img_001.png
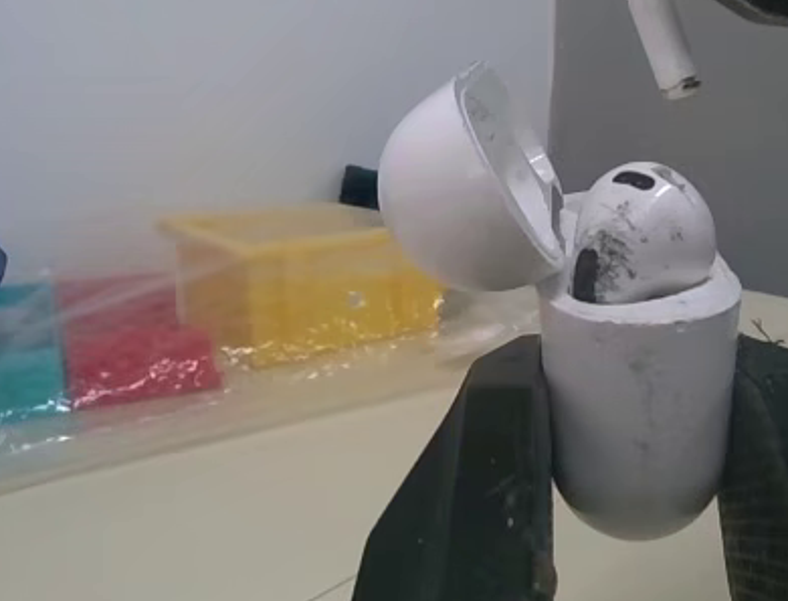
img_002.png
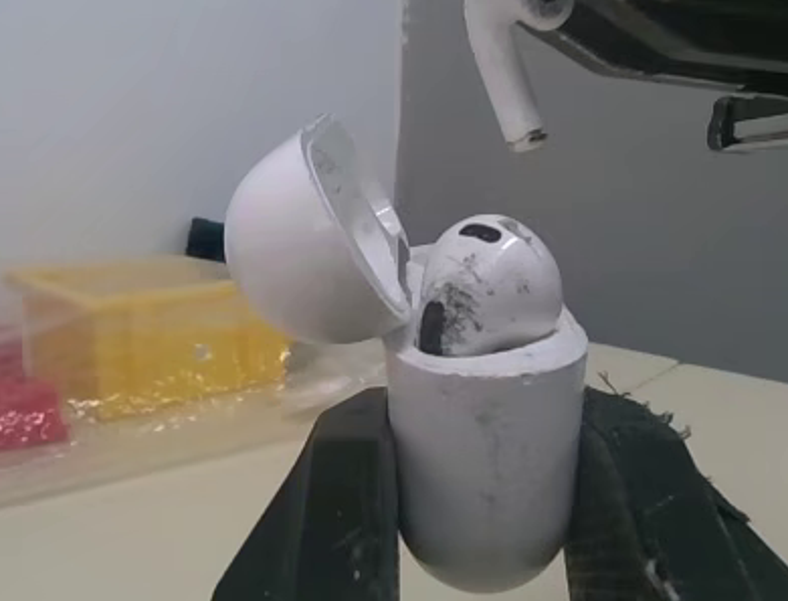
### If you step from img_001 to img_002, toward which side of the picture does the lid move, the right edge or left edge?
left edge

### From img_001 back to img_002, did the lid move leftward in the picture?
yes

